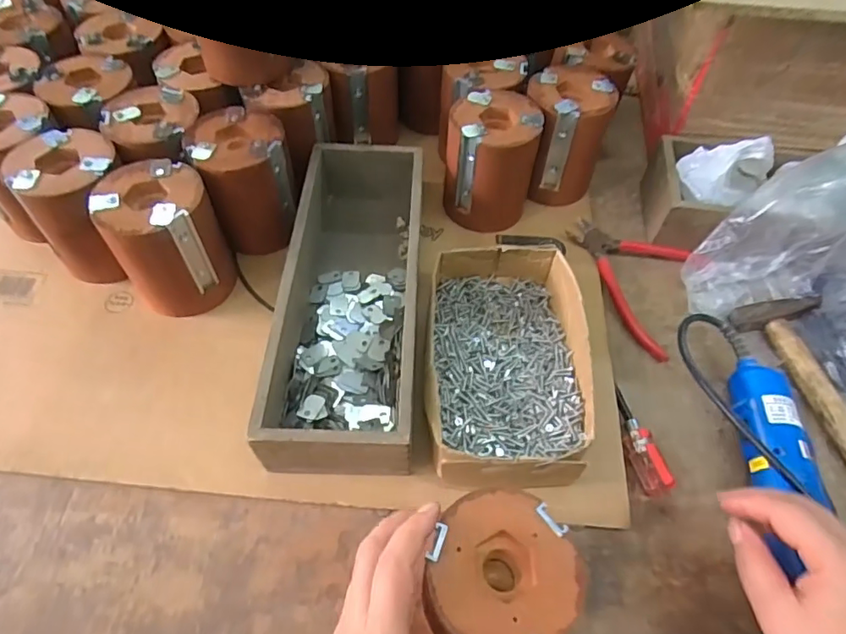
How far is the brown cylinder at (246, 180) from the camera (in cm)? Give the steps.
Opposite edges: (213, 111), (285, 247)
True size ~ 13.3 cm
Apparent size = sqrt((285 - 213)**2 + (247 - 111)**2) = 154 px
Focal length ~ 540 px
Distance = focal length * true size / apparent size = 540 * 13.3 / 154 = 46.6 cm
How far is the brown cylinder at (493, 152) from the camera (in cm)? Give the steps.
Opposite edges: (501, 90), (477, 231)
True size ~ 13.1 cm
Apparent size = sqrt((501 - 477)**2 + (231 - 90)**2) = 143 px
Distance = focal length * true size / apparent size = 540 * 13.1 / 143 = 49.5 cm
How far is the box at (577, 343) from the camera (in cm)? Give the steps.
Opposite edges: (508, 245), (508, 486)
True size ~ 18.1 cm
Apparent size = 486 - 245 = 241 px
Distance = focal length * true size / apparent size = 540 * 18.1 / 241 = 40.6 cm
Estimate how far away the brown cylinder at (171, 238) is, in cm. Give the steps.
Opposite edges: (121, 165), (214, 308)
True size ~ 13.6 cm
Apparent size = sqrt((214 - 121)**2 + (308 - 165)**2) = 171 px
Distance = focal length * true size / apparent size = 540 * 13.6 / 171 = 42.9 cm
